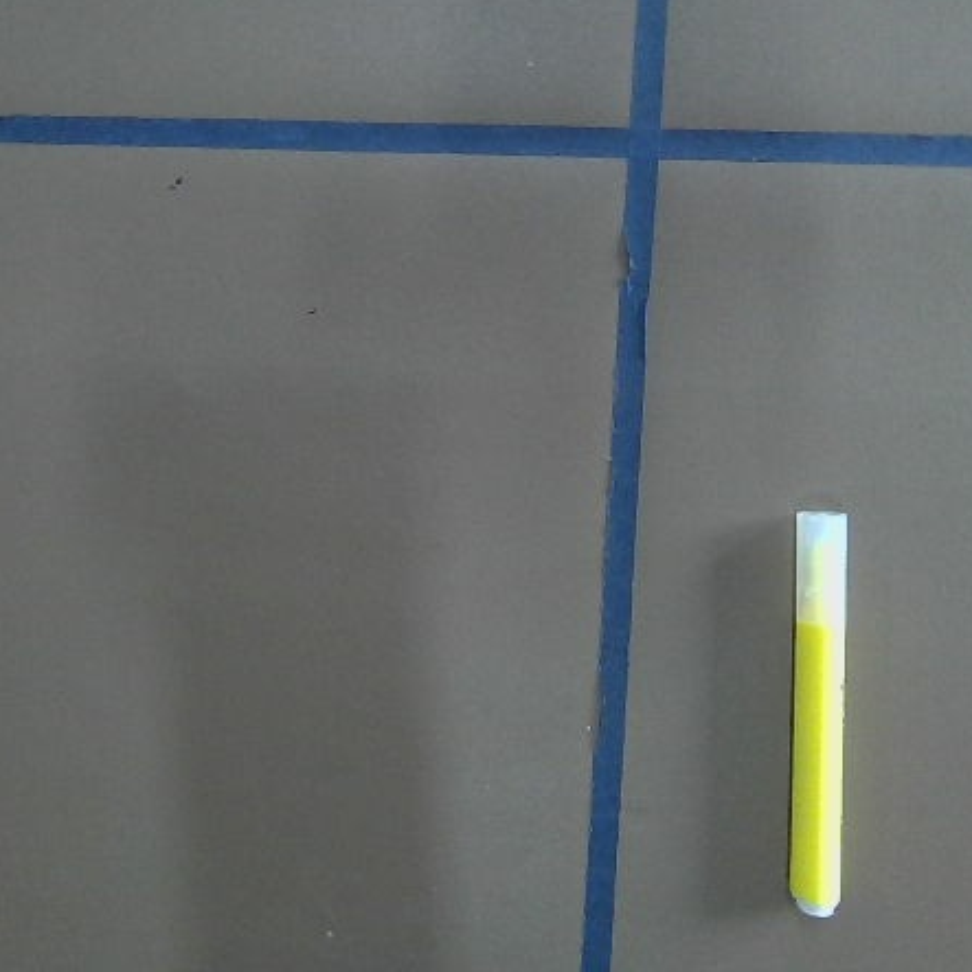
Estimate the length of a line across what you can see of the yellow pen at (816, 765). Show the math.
Physical size ≈ 13.3 cm
Opposite edges: (814, 915), (822, 512)
Apparent size = √((822 − 814)² + (915 − 512)²) = 403 px
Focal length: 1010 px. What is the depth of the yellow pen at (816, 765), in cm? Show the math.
Depth = focal length × physical size ÷ apparent size = 1010 × 13.3 ÷ 403 = 33.3 cm
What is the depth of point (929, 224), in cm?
33.2
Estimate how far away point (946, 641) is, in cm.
33.6
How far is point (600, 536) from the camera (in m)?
0.34
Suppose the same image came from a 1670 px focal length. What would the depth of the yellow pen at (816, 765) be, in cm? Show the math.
Depth = focal length × physical size ÷ apparent size = 1670 × 13.3 ÷ 403 = 55.1 cm
